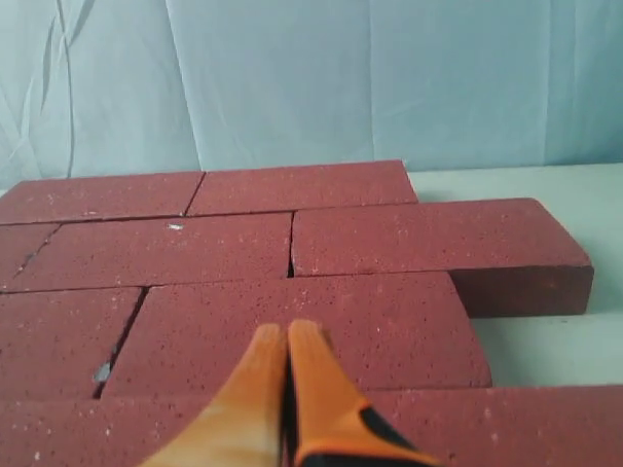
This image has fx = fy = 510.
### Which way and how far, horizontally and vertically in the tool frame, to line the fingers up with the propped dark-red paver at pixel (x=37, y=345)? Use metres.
Move the gripper 0.177 m to the left and 0.134 m down.

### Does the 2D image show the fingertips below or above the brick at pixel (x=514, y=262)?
The fingertips appear below the brick at pixel (x=514, y=262) in the 2D image.

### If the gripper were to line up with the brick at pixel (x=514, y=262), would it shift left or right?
That's right.

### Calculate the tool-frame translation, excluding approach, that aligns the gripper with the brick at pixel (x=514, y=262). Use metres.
To center the brick at pixel (x=514, y=262) on the tool axis, the gripper moves 0.180 m to the right and 0.097 m down.

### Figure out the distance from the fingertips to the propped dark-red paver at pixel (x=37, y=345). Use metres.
roughly 0.305 m

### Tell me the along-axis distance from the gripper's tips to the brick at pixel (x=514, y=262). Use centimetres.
Still 26.5 cm.

